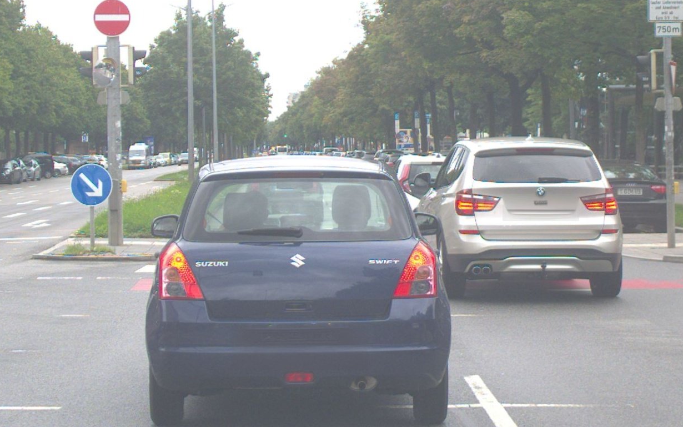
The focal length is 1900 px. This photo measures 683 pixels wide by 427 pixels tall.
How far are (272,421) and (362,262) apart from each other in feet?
3.59

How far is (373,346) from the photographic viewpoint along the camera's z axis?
9.69 m

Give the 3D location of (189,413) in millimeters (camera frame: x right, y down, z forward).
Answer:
(-794, 1040, 9943)

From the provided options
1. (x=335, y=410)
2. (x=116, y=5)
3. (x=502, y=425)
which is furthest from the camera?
(x=116, y=5)

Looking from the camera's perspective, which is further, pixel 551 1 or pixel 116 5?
pixel 551 1

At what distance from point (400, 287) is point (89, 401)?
282 centimetres

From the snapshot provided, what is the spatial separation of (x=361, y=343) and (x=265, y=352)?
49 cm

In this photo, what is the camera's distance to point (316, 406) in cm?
1019

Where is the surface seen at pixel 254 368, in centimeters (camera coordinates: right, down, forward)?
(-44, 78, 966)

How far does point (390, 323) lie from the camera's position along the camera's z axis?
9744 mm

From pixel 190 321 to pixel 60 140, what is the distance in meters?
17.4

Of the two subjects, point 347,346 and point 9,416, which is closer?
point 347,346

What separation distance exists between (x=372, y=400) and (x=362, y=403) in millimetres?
77

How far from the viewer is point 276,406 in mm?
10357

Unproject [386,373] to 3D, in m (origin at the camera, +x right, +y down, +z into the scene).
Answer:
(0.23, 0.80, 9.65)

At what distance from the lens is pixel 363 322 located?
384 inches

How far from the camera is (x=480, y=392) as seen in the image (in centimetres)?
1218

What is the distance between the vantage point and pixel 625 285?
61.9 ft

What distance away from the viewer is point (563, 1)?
41996 mm

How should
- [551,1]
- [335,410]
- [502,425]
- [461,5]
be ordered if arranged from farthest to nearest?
[461,5] > [551,1] > [502,425] > [335,410]

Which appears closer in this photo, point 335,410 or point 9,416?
point 335,410

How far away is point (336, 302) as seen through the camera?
9.71 m

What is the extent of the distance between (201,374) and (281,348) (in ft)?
1.40
